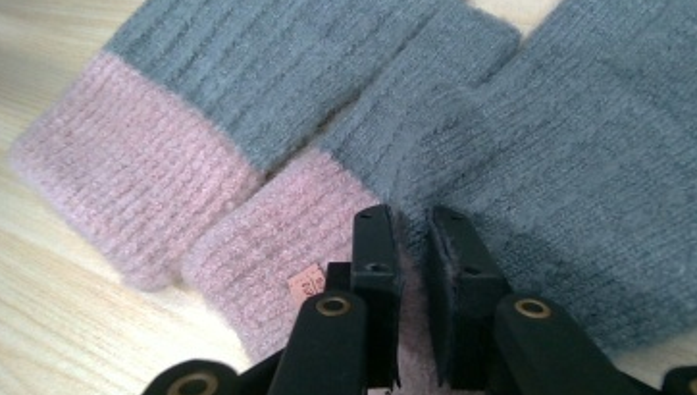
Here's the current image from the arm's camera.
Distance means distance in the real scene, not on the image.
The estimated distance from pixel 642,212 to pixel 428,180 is 1.6 inches.
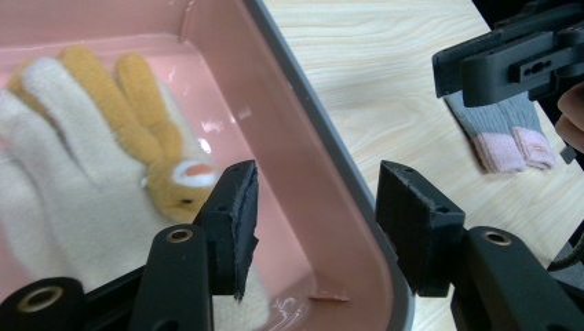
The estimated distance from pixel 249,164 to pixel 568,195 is 21.6 inches.
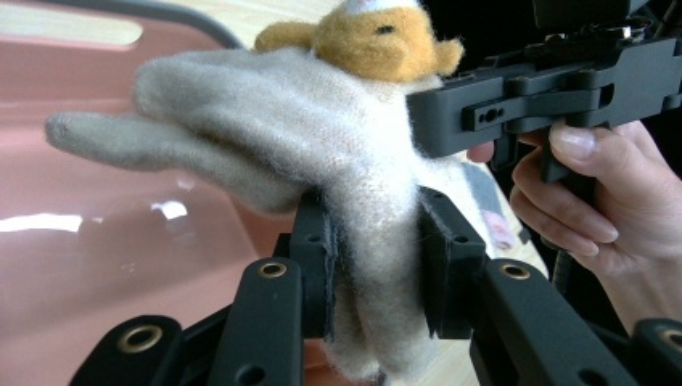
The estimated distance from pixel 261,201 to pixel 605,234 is 6.8 inches.
